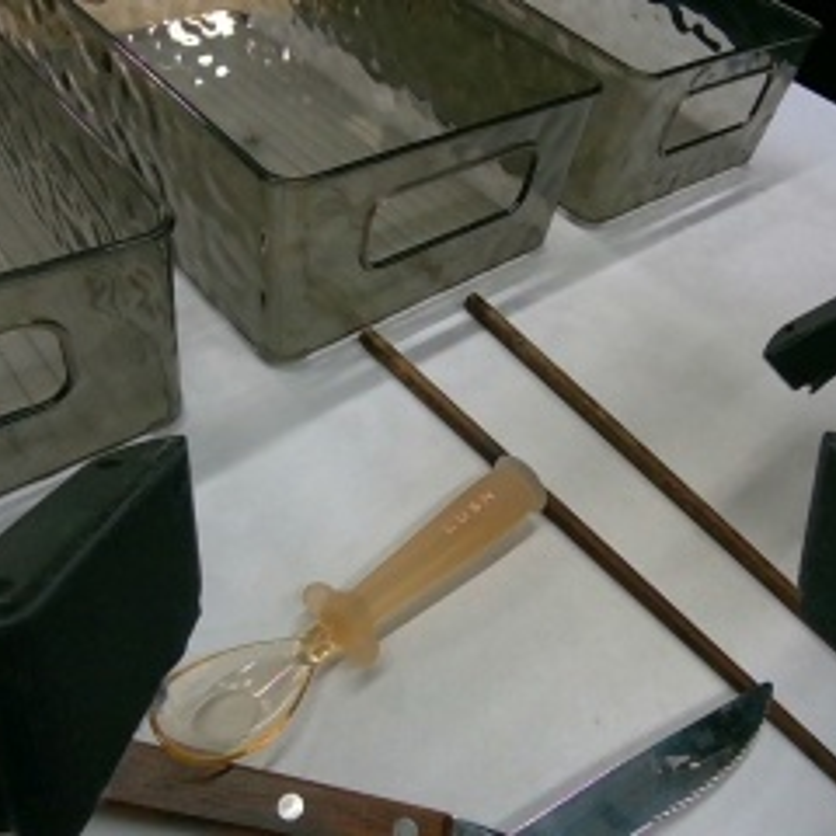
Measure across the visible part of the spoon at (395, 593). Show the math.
Actual span ≈ 12.4 cm
Opposite edges: (165, 744), (545, 497)
Span in pixels = √((545 − 165)² + (744 − 497)²) = 453 px
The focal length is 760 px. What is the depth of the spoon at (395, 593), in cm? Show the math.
Depth = focal length × actual span ÷ span in pixels = 760 × 12.4 ÷ 453 = 20.8 cm
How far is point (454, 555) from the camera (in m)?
0.222
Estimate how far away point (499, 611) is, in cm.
22.2
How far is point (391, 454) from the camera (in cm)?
25.3
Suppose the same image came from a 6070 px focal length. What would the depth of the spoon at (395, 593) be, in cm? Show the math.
Depth = focal length × actual span ÷ span in pixels = 6070 × 12.4 ÷ 453 = 166.2 cm
